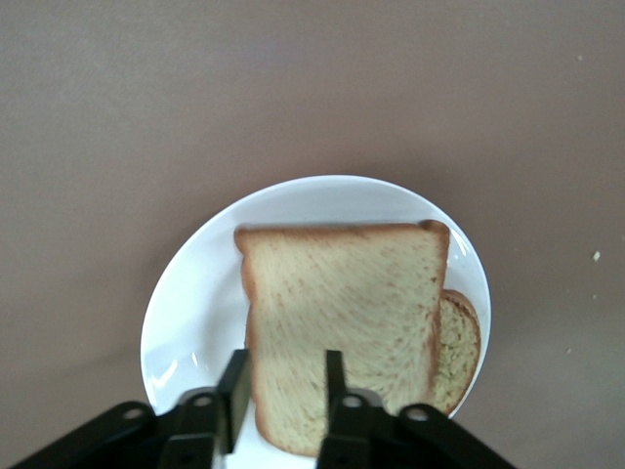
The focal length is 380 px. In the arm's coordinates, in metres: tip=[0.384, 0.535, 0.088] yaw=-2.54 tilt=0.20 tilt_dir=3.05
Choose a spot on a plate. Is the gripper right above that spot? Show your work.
Plate: at (195, 302)
Spot straight below the gripper: (283, 337)
Gap right in the picture ≈ -0.048 m
Gap up in the picture ≈ 0.008 m
Picture right, in the arm's axes = (cos(yaw), sin(yaw)) = (cos(-2.54), sin(-2.54)) = (-0.824, -0.566)
Picture up, in the arm's axes = (-sin(yaw), cos(yaw)) = (0.566, -0.824)
Move = gap right · picture right + gap up · picture up = -0.048 · (-0.824, -0.566) + 0.008 · (0.566, -0.824) = (0.044, 0.021) m
Target = tip + move = (0.384, 0.535) + (0.044, 0.021) = (0.428, 0.556) m
Distance to move = √(0.044² + 0.021²) = 0.049 m
Lined up (within 0.02 m)? 0.049 ≥ 0.02, so no
